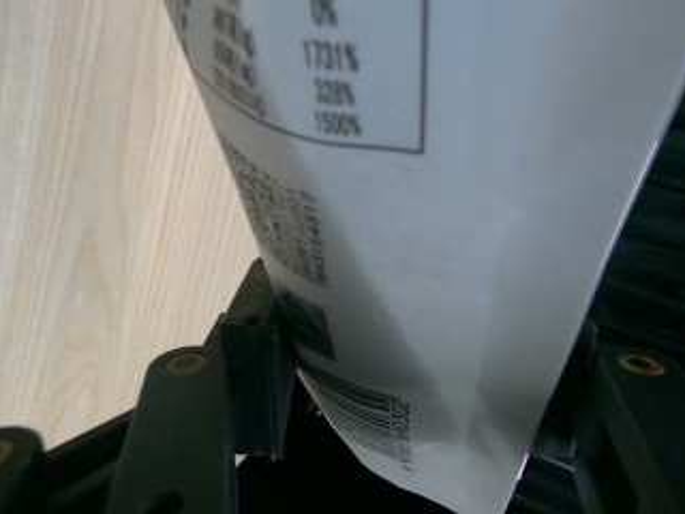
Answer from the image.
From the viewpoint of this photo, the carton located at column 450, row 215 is 5 centimeters away.
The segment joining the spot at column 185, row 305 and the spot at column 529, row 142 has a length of 29 centimeters.
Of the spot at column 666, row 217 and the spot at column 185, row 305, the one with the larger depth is the spot at column 666, row 217.
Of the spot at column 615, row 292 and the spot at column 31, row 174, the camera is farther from the spot at column 615, row 292.
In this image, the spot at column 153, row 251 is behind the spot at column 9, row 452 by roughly 20 centimeters.
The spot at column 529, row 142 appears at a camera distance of 5 centimeters.
